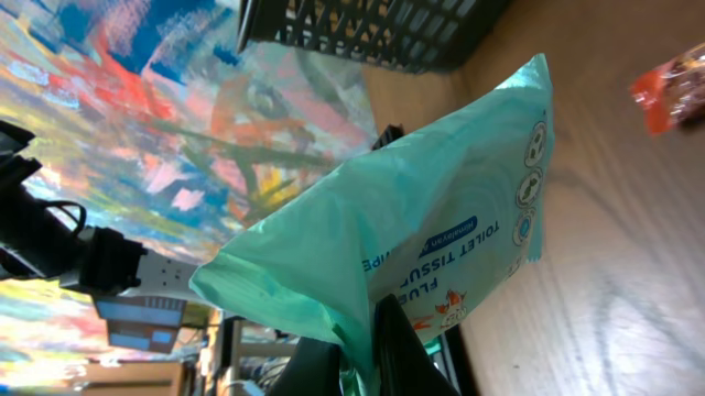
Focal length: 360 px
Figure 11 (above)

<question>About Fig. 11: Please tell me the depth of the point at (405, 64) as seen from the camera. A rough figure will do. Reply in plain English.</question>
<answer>The camera is separated from the point at (405, 64) by 47 cm.</answer>
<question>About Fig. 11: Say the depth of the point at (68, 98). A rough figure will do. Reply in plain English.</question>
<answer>The depth of the point at (68, 98) is 92 cm.</answer>
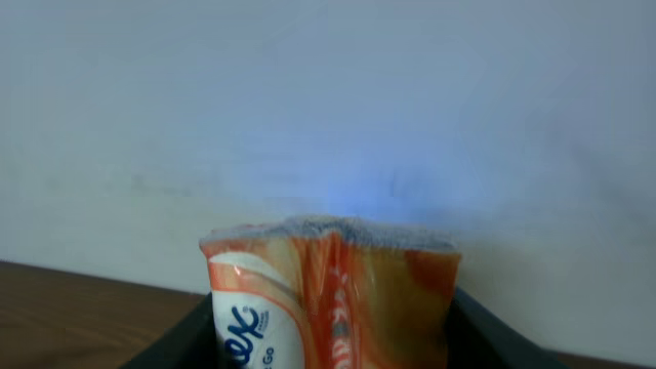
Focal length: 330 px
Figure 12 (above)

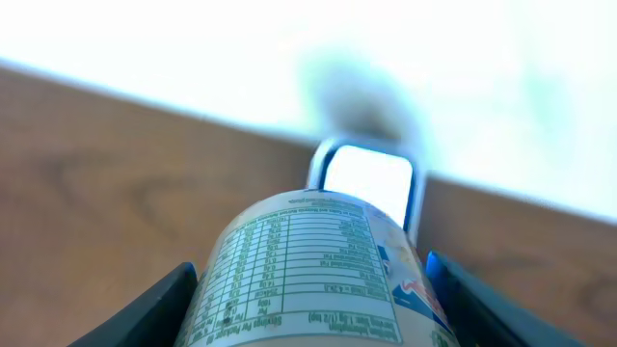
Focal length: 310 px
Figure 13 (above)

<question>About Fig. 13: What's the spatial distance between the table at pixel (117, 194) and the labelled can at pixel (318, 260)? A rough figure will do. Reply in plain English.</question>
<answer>The real-world distance between the table at pixel (117, 194) and the labelled can at pixel (318, 260) is approximately 29 cm.</answer>
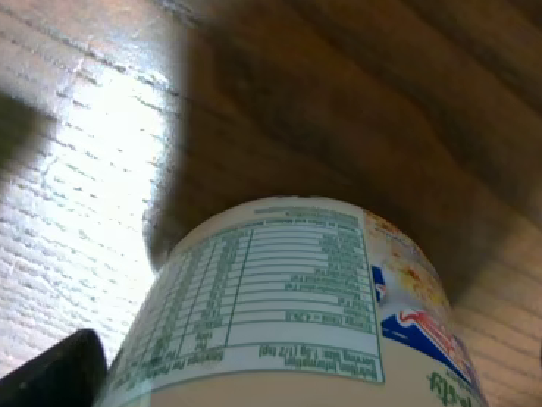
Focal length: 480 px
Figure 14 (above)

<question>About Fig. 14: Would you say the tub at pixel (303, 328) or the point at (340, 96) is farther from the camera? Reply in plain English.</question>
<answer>In terms of distance to the camera, between the tub at pixel (303, 328) and the point at (340, 96) the larger belongs to the point at (340, 96).</answer>
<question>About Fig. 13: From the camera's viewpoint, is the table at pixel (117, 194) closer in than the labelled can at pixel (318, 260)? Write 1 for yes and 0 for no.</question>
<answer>0</answer>
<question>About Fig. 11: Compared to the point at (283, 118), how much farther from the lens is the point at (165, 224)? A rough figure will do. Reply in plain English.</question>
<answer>The point at (165, 224) sits deeper in the scene than the point at (283, 118), by 39 cm.</answer>
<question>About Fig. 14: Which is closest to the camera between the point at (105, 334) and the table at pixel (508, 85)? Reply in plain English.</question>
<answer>Of the point at (105, 334) and the table at pixel (508, 85), the lower depth value goes to the table at pixel (508, 85).</answer>
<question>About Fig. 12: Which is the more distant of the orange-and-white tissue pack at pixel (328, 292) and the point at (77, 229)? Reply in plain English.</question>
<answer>Of the two, the orange-and-white tissue pack at pixel (328, 292) and the point at (77, 229), the farther is the point at (77, 229).</answer>
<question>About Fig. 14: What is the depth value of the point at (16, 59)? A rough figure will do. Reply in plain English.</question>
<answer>Along the camera's viewing axis, the point at (16, 59) is 10 cm out.</answer>
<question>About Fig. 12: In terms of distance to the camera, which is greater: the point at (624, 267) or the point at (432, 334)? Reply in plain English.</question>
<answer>Of the two, the point at (624, 267) and the point at (432, 334), the farther is the point at (624, 267).</answer>
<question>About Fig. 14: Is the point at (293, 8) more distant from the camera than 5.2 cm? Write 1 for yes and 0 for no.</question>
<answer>1</answer>
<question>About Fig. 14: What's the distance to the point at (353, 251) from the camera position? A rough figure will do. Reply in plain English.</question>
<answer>The z-distance from the camera to the point at (353, 251) is 8 cm.</answer>
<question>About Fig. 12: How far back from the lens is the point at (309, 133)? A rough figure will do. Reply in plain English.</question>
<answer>In camera coordinates, the point at (309, 133) has a depth of 20 cm.</answer>
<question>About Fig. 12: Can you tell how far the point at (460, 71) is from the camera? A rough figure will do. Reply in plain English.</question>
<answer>The camera's distance to the point at (460, 71) comes out to 15 cm.</answer>
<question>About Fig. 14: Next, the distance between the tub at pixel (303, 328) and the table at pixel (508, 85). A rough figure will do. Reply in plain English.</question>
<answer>Taking depth into account, the tub at pixel (303, 328) and the table at pixel (508, 85) are 6 cm apart.</answer>
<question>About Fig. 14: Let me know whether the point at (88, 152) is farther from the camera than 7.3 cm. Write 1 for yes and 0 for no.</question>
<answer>1</answer>
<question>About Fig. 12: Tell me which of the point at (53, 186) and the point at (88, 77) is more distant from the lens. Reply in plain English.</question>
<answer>Checking the point at (53, 186) against the point at (88, 77), the farther from the camera turns out to be the point at (53, 186).</answer>
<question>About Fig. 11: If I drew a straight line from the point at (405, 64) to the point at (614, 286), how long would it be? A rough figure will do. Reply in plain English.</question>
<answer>The vector from the point at (405, 64) to the point at (614, 286) has a length of 34 cm.</answer>
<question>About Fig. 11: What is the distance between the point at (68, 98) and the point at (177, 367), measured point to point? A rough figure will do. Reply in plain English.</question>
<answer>A string stretched from the point at (68, 98) to the point at (177, 367) would measure 338 cm.</answer>
